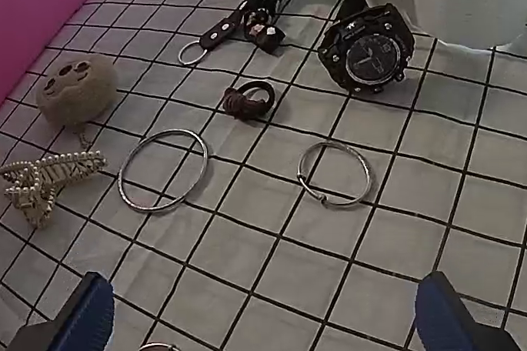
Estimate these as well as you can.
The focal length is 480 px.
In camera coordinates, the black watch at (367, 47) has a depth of 308 millimetres.
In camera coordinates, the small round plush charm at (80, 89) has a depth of 367 millimetres.
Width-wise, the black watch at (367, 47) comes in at 64 millimetres.
